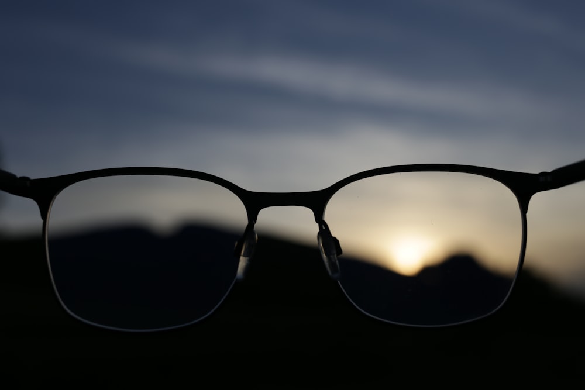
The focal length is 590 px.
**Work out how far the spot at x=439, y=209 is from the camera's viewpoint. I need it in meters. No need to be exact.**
around 0.16 meters

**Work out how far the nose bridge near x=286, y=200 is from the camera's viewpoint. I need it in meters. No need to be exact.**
around 0.15 meters

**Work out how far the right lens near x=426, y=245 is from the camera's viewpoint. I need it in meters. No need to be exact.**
around 0.16 meters

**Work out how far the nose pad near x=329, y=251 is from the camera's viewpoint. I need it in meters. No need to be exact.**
around 0.15 meters

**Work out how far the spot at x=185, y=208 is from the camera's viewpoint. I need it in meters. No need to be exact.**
around 0.16 meters

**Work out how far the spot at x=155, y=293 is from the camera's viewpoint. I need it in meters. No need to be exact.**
around 0.15 meters

